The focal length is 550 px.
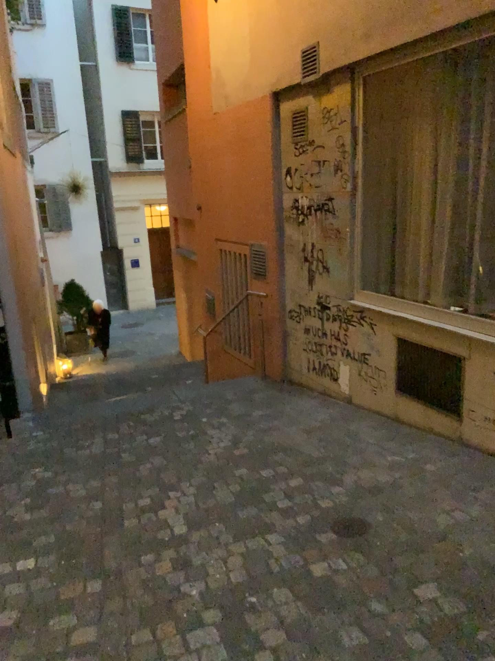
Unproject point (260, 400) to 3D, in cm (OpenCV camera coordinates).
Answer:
(12, 66, 475)

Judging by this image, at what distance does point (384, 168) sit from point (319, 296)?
1139 mm

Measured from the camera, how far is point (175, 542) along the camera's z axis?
101 inches

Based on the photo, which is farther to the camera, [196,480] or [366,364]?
[366,364]

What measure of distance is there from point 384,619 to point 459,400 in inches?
66.4

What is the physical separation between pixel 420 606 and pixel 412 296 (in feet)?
7.78

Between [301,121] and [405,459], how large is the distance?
2.75 metres

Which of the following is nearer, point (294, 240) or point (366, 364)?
point (366, 364)

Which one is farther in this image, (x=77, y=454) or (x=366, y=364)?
(x=366, y=364)

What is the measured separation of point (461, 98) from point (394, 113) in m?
0.58

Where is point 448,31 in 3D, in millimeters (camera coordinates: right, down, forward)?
(1110, -1602, 3016)

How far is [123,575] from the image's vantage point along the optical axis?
2.34 metres

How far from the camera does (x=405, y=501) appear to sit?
2.73 metres

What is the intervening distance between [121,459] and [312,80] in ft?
10.1

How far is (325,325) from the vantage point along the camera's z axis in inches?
179

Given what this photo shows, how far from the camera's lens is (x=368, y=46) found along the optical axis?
11.5 ft

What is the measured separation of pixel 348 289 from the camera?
427 centimetres

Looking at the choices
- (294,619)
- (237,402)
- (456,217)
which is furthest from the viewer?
(237,402)

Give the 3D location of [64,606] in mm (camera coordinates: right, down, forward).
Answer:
(-719, 1118, 2170)

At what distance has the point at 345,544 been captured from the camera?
2404 mm

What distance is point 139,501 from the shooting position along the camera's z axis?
9.92 feet

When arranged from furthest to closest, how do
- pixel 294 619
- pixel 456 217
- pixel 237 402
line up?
pixel 237 402 > pixel 456 217 > pixel 294 619

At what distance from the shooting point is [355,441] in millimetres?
3588
